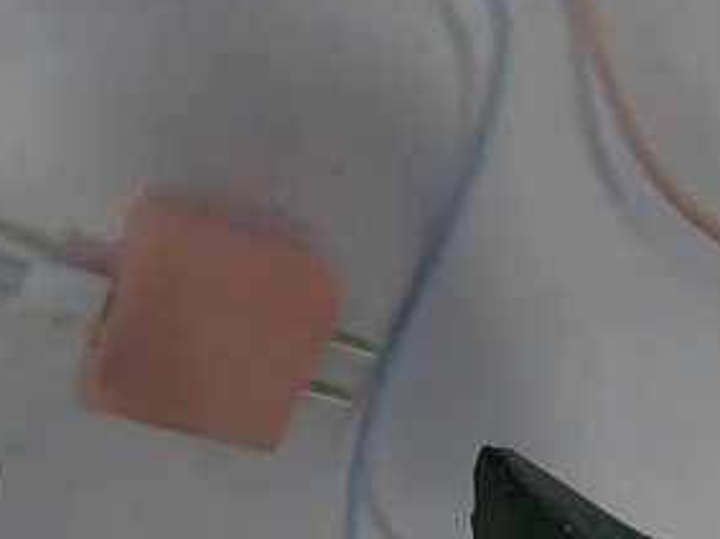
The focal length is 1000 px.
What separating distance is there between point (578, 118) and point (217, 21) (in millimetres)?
80

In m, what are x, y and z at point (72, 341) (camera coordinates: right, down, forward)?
(-0.063, 0.016, 0.212)

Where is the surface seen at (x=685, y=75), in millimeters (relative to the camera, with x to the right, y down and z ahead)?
(69, -41, 222)

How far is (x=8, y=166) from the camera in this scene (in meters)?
0.194

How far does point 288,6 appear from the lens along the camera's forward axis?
7.73 inches

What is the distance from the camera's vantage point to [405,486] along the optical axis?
0.815 feet

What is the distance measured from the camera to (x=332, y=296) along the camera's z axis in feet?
0.637

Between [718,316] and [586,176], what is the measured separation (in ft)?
0.179

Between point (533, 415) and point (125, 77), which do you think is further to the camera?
point (533, 415)

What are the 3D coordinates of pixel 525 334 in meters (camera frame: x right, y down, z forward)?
(0.038, 0.016, 0.239)

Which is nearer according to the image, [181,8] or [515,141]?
[181,8]

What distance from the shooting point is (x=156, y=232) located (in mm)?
180

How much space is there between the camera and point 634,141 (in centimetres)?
22.5

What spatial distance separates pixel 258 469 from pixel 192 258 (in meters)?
0.073

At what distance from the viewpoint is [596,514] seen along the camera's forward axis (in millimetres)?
113

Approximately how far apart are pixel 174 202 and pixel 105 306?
0.093 feet

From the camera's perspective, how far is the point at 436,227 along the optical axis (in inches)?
8.75

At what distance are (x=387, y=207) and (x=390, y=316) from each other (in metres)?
0.026

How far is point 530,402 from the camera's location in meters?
0.247

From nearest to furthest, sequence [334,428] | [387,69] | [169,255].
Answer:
[169,255], [387,69], [334,428]

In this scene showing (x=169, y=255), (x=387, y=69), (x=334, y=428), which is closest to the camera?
(x=169, y=255)

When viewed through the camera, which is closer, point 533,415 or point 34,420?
point 34,420

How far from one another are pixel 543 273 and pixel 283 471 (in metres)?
0.077
